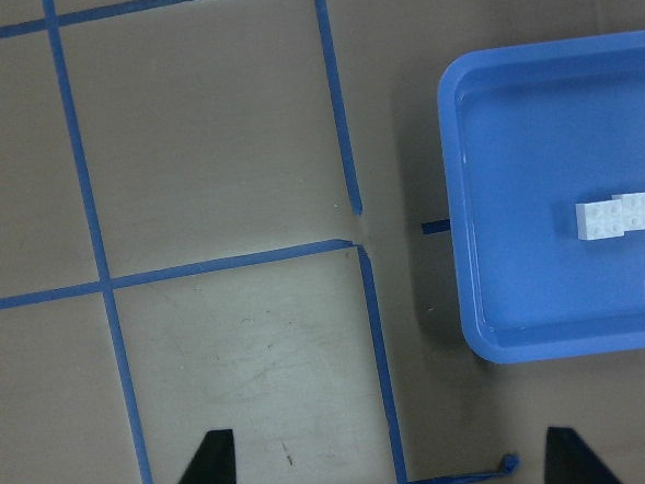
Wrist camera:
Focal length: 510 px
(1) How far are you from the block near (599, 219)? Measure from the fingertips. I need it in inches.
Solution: 14.0 inches
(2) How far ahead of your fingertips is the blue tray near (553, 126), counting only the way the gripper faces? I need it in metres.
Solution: 0.310 metres
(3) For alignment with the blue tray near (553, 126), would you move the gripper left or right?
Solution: Right
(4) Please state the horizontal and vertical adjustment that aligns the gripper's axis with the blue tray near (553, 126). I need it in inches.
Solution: 6.6 inches right, 5.4 inches up
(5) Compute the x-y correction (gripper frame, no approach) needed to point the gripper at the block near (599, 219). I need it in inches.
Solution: 7.9 inches right, 2.2 inches up
